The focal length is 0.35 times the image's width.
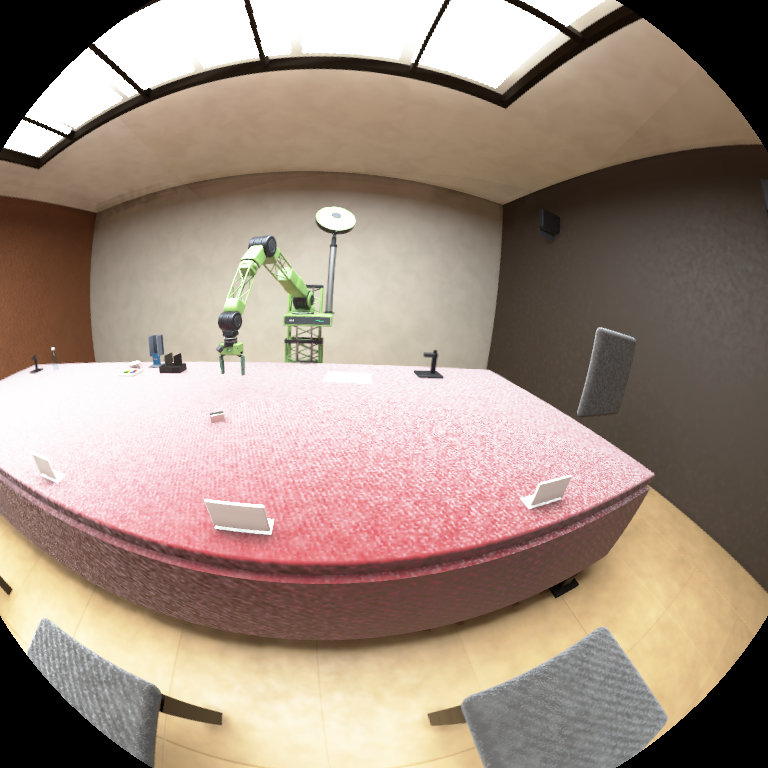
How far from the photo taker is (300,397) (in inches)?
50.13

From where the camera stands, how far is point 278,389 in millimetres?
1348

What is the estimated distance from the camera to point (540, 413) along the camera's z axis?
1305mm

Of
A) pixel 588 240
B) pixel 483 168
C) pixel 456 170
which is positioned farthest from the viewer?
pixel 456 170

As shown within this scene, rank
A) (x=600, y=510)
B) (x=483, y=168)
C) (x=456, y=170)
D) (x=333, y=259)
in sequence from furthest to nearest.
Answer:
(x=456, y=170)
(x=483, y=168)
(x=333, y=259)
(x=600, y=510)

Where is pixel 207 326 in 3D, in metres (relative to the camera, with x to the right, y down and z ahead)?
(-3.007, -0.979, 3.859)

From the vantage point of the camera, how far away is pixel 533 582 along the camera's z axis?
2.134 feet

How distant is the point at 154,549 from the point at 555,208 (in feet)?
15.788

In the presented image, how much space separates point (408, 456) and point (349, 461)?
196 mm

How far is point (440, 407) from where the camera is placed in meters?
1.298

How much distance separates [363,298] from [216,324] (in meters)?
2.543

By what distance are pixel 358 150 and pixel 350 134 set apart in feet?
1.453

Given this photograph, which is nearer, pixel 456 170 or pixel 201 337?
pixel 456 170

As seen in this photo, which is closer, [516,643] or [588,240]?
[516,643]

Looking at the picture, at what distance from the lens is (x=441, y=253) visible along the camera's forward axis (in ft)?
13.660

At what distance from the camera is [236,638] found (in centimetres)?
63.5

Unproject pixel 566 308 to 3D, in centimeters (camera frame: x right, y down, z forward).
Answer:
(240.8, -99.6, 290.9)

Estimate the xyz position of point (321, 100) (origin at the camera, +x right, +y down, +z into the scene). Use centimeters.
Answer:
(-62.8, -285.0, 158.4)

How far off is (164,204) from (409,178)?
14.471 feet

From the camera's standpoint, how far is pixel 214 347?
399.6 cm

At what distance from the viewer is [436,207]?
3878mm

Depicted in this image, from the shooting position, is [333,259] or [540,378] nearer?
[333,259]

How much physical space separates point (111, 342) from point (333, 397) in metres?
5.773
